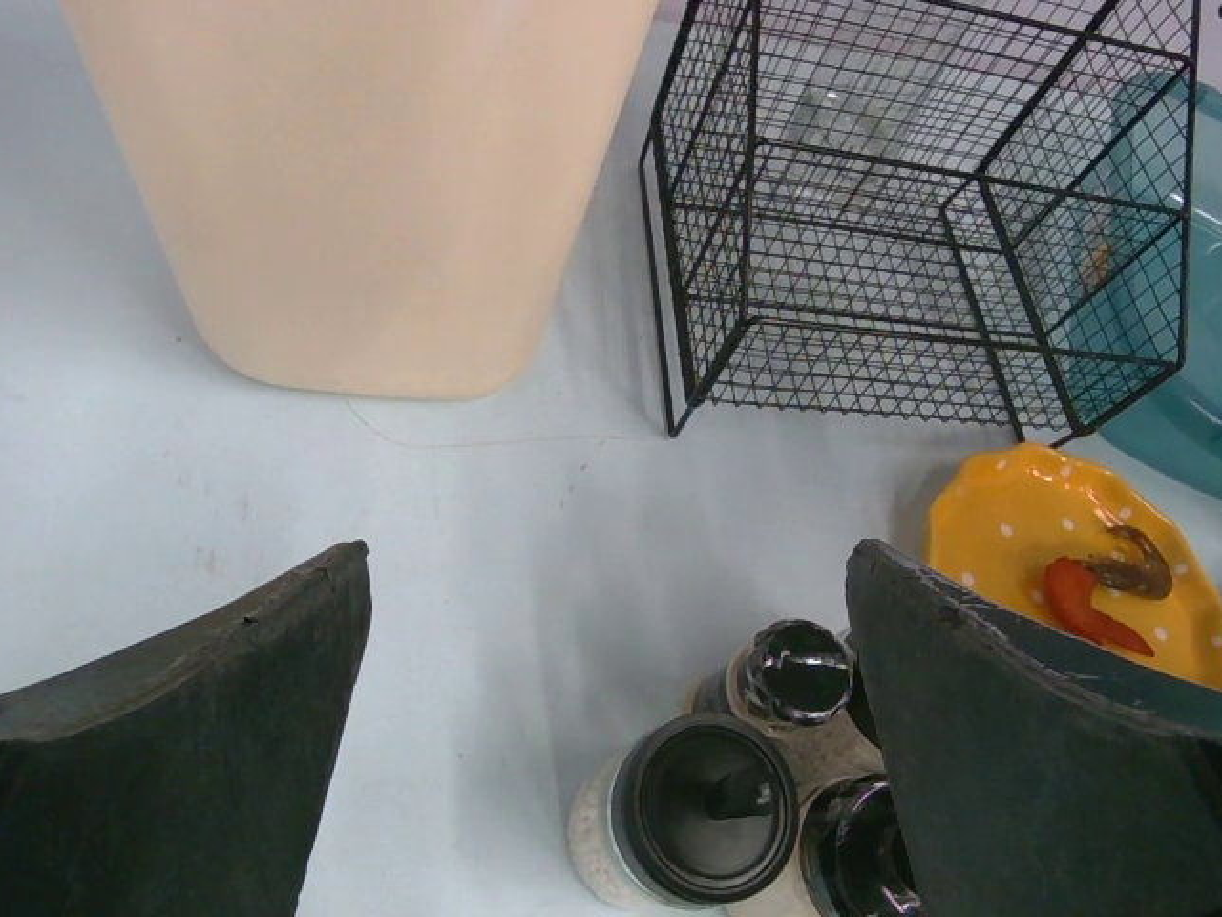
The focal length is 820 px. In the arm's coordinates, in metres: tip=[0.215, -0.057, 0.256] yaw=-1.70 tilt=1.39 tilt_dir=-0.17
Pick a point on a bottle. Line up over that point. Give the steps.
Bottle: at (848, 879)
Going straight down, the gripper lands at: (485, 776)
Gap right in the picture ≈ 0.113 m
Gap up in the picture ≈ -0.045 m
Picture right, in the arm's axes = (cos(yaw), sin(yaw)) = (cos(-1.70), sin(-1.70)) = (-0.129, -0.992)
Picture up, in the arm's axes = (-sin(yaw), cos(yaw)) = (0.992, -0.129)
Move = gap right × picture right + gap up × picture up = 0.113 × (-0.129, -0.992) + (-0.045) × (0.992, -0.129) = (-0.059, -0.106) m
Target = tip + move = (0.215, -0.057) + (-0.059, -0.106) = (0.156, -0.163) m
Length of the move = √((-0.059)² + (-0.106)²) = 0.121 m
Lined up to begin with (within 0.02 m)? 0.121 ≥ 0.02, so no
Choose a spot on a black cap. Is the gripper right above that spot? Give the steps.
Black cap: at (701, 801)
Going straight down, the gripper lands at: (485, 776)
Gap right in the picture ≈ 0.063 m
Gap up in the picture ≈ -0.022 m
Picture right, in the arm's axes = (cos(yaw), sin(yaw)) = (cos(-1.70), sin(-1.70)) = (-0.129, -0.992)
Picture up, in the arm's axes = (-sin(yaw), cos(yaw)) = (0.992, -0.129)
Move = gap right × picture right + gap up × picture up = 0.063 × (-0.129, -0.992) + (-0.022) × (0.992, -0.129) = (-0.030, -0.060) m
Target = tip + move = (0.215, -0.057) + (-0.030, -0.060) = (0.185, -0.117) m
Length of the move = √((-0.030)² + (-0.060)²) = 0.067 m
Lined up (within 0.02 m)? 0.067 ≥ 0.02, so no
